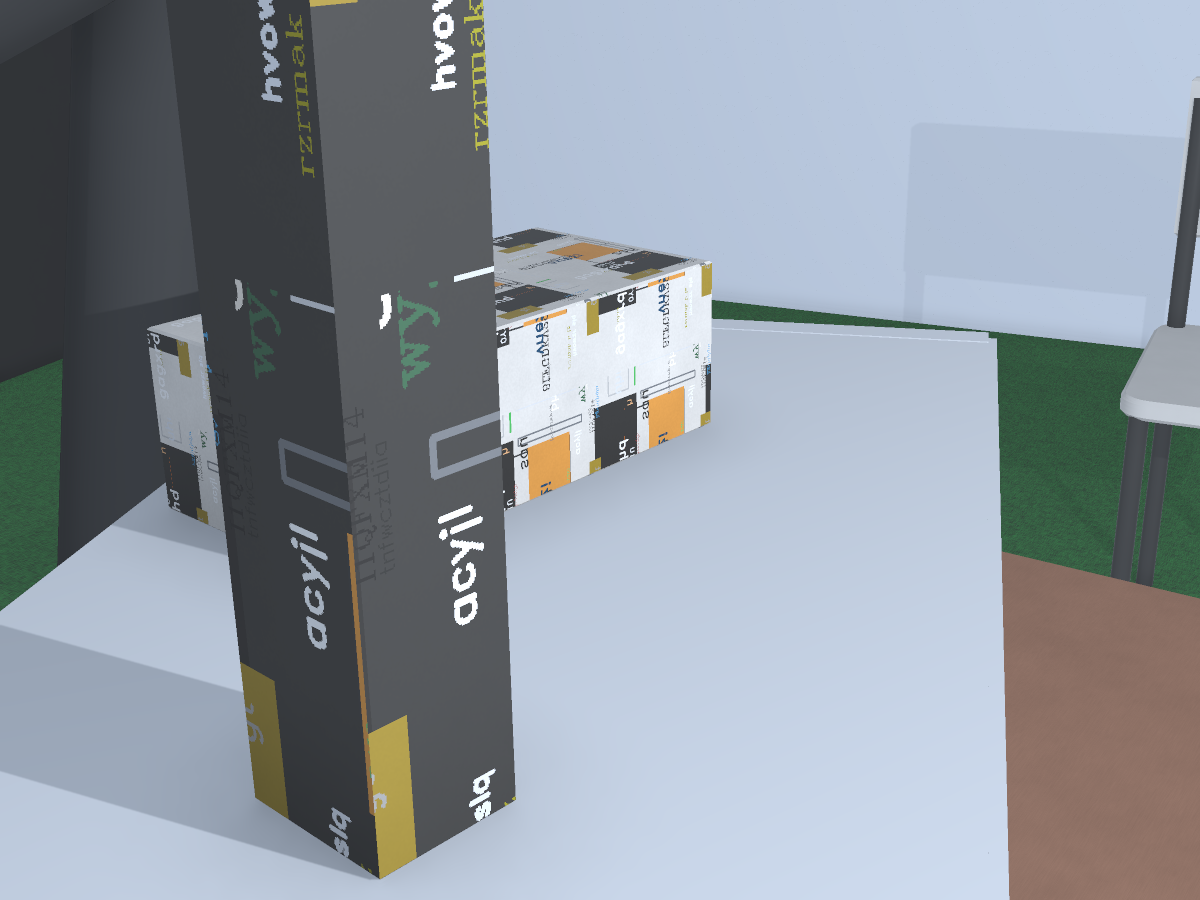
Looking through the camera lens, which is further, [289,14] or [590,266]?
[590,266]

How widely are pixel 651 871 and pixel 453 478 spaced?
9.2 cm

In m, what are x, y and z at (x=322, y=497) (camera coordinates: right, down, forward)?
(-0.053, 0.009, 0.296)

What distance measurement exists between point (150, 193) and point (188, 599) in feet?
0.798

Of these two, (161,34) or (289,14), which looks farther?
(161,34)

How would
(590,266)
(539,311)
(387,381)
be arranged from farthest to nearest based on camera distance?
(590,266) > (539,311) > (387,381)

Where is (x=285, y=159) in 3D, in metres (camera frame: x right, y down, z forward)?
(-0.056, -0.051, 0.274)

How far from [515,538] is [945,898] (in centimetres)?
20.3

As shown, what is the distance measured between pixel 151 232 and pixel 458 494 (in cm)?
36.8

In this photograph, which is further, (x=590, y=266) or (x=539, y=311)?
(x=590, y=266)

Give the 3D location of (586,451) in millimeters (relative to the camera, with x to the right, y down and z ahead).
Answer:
(-5, 1, 522)

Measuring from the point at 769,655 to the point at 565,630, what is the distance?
56 mm

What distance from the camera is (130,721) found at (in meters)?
0.382

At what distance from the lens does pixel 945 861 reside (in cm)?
32.4

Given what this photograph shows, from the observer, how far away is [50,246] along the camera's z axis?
385.8 cm

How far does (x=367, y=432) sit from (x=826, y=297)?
4.005 meters

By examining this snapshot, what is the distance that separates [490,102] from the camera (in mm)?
4473

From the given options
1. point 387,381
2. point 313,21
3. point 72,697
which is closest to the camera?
point 313,21

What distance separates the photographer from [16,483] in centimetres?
316.5

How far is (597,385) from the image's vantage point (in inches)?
20.40

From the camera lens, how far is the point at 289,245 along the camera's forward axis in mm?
280

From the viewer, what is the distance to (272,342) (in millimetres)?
293

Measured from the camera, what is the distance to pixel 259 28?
0.881 ft
